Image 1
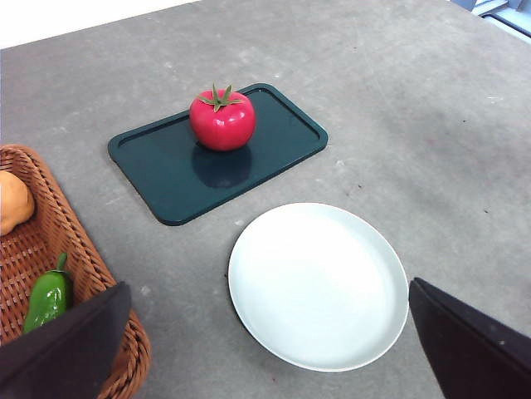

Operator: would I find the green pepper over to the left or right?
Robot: left
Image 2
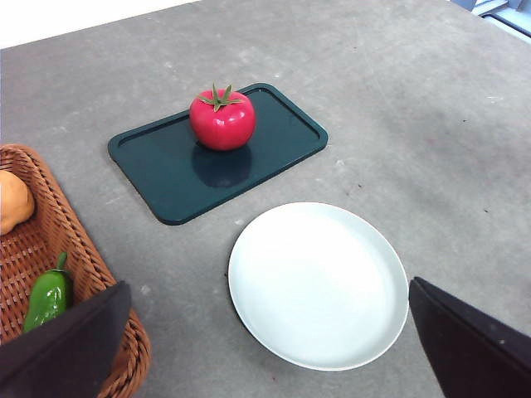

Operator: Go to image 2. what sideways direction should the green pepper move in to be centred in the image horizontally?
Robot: right
